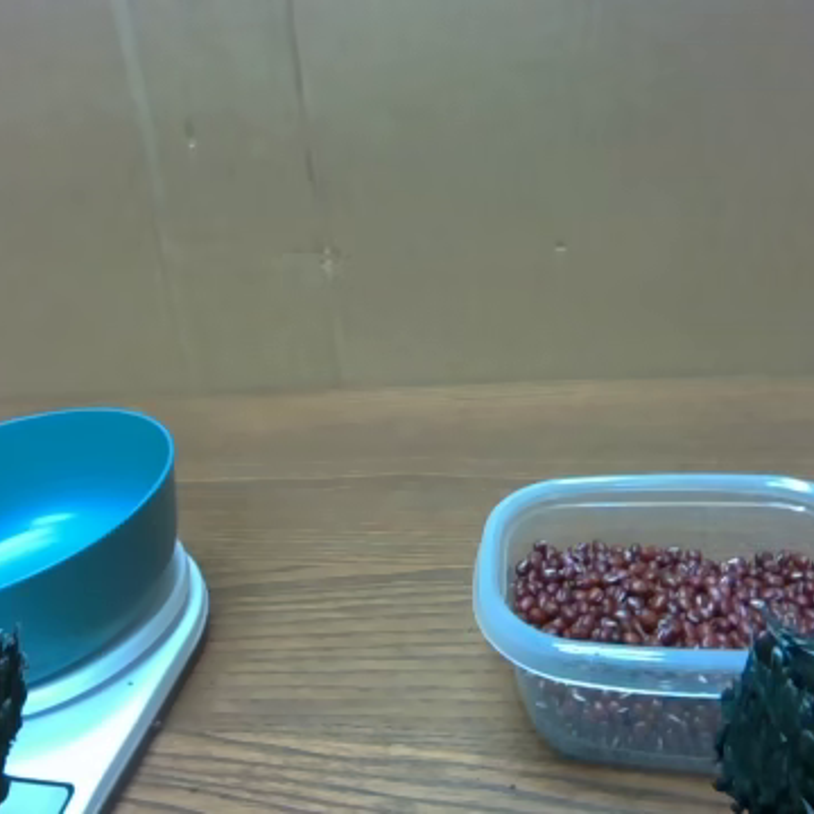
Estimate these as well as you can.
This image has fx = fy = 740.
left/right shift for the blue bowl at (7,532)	21 cm left
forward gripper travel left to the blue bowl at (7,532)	26 cm
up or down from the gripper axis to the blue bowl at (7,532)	down
